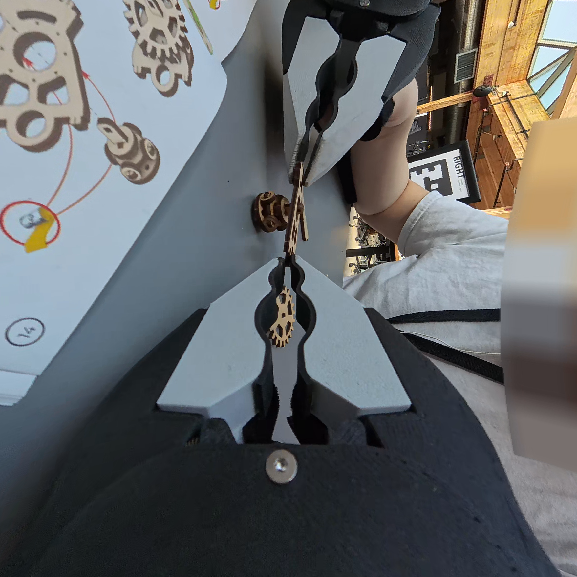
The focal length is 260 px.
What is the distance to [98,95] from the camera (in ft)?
0.215

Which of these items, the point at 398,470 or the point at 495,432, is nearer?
the point at 398,470

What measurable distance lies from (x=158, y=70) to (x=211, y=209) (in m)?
0.054

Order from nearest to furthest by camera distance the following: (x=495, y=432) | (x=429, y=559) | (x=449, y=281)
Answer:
1. (x=429, y=559)
2. (x=495, y=432)
3. (x=449, y=281)

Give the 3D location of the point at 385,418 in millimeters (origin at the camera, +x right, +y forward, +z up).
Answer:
(23, 62, -30)

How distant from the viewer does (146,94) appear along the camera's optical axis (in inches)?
2.99

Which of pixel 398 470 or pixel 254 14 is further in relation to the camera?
pixel 254 14

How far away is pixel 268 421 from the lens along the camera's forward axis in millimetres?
166

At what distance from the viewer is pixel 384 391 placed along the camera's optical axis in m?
0.068

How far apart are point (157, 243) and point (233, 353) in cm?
5.0

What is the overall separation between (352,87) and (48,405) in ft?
0.642

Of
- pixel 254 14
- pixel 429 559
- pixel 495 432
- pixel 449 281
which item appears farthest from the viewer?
pixel 449 281

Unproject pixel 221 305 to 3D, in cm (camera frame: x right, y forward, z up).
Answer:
(-2.5, 9.8, -0.6)

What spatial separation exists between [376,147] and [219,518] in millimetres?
361

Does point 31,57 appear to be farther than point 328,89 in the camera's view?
No

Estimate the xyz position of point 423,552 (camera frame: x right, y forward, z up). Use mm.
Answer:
(21, 41, -40)

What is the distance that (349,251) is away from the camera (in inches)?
111.68

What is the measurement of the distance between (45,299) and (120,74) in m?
0.061

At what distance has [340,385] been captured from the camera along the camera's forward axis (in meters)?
0.069

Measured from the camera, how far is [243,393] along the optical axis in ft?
0.226

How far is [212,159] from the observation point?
125 millimetres

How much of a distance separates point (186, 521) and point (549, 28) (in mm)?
8114

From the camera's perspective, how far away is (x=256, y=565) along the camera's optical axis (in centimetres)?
4.0
